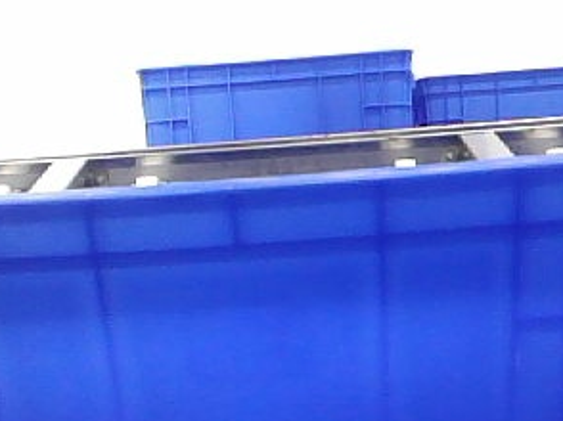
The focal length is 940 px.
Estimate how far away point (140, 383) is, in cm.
48.4
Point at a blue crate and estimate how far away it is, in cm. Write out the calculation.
Pixel: (353, 92)
Opposite edges: (144, 108), (411, 88)
Apparent size = √((411 - 144)² + (108 - 88)²) = 268 px
True size ≈ 42.8 cm
Depth = focal length · true size / apparent size = 940 · 42.8 / 268 = 150.1 cm
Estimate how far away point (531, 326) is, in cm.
46.9
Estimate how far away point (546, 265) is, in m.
0.456
